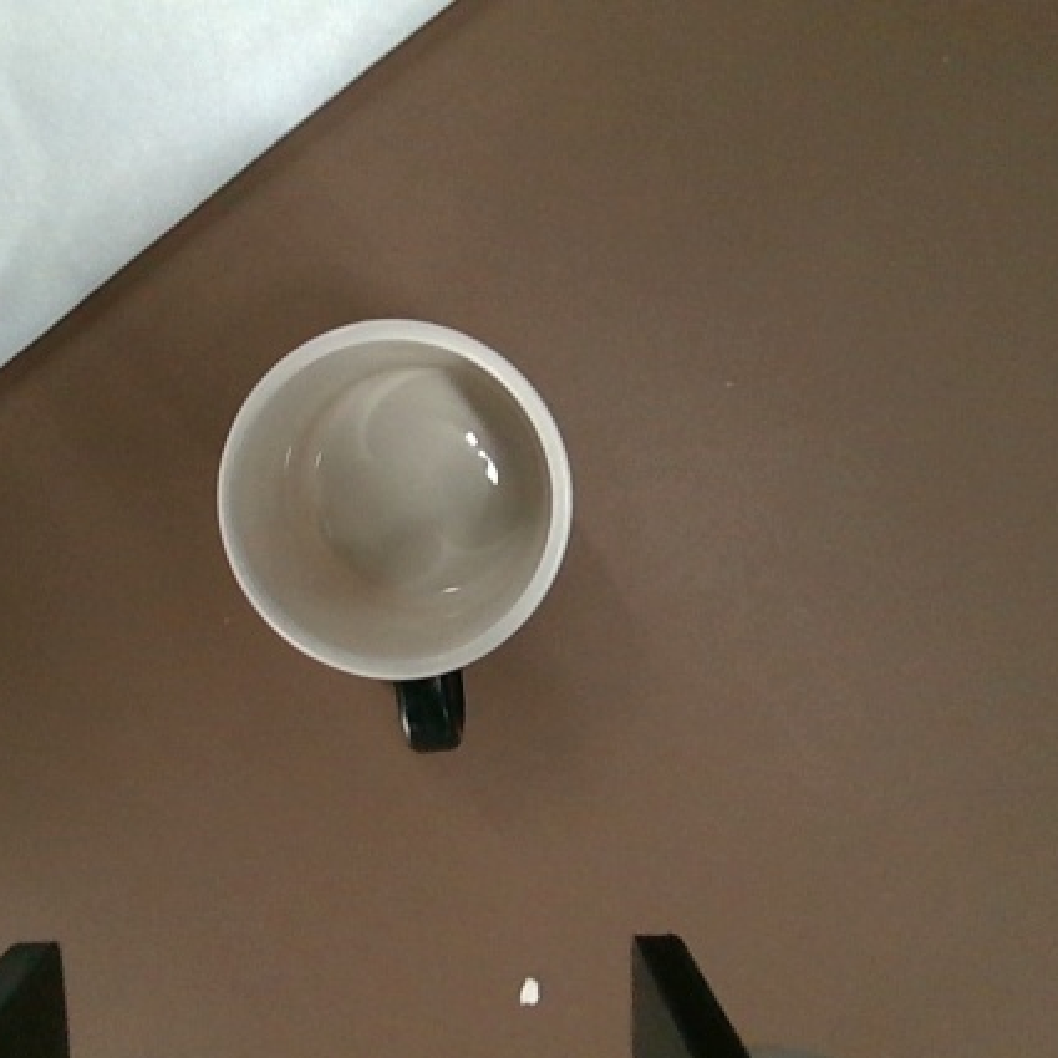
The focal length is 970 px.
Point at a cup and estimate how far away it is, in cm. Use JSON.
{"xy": [394, 504], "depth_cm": 34.0}
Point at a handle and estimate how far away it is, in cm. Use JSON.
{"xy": [426, 703], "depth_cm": 32.2}
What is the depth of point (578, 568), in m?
0.340
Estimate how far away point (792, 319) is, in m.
0.320
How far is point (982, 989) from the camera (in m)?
0.349
